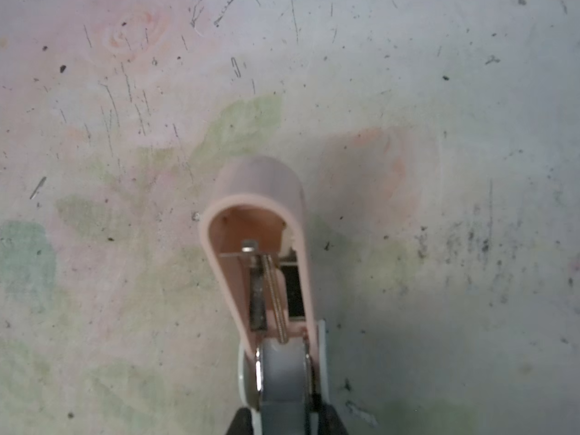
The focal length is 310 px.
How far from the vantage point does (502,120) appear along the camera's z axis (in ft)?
0.438

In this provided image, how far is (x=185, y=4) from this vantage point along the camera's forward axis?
18.0 centimetres

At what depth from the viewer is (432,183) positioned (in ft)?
0.422

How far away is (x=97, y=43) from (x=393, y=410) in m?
0.225

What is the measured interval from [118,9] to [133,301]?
6.29 inches

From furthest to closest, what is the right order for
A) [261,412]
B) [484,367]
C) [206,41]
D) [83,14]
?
[83,14]
[206,41]
[484,367]
[261,412]

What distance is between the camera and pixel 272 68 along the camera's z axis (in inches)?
6.23

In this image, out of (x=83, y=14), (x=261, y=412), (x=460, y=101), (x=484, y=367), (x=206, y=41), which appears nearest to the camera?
(x=261, y=412)

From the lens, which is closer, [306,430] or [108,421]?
[306,430]

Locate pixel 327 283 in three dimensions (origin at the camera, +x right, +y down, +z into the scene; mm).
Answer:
(15, 25, 121)

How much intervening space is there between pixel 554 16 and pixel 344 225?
0.126 m

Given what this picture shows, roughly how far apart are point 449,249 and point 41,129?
208 millimetres

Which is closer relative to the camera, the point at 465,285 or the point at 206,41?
the point at 465,285

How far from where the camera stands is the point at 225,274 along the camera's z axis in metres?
0.071

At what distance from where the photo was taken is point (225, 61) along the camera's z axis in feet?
0.537

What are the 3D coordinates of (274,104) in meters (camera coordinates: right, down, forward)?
(-0.007, -0.049, 0.151)

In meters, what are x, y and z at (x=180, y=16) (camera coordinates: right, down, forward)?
(-0.061, -0.102, 0.178)

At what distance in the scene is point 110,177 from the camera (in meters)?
0.151

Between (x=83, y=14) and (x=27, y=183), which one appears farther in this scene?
(x=83, y=14)

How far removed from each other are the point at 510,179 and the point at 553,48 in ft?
0.198

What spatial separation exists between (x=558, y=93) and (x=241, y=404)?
172mm

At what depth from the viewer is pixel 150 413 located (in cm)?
11.4

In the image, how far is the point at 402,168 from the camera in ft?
0.435
